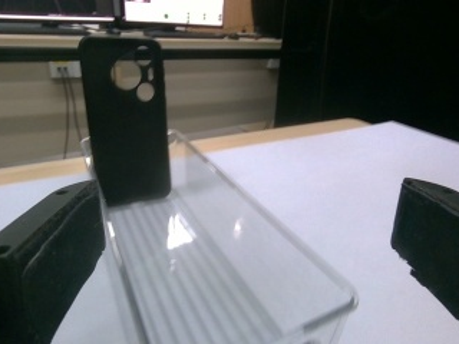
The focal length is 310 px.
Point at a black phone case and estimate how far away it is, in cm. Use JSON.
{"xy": [124, 106], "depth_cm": 30.5}
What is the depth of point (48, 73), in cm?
128.1
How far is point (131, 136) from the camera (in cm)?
31.8
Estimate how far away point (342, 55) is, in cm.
140.3
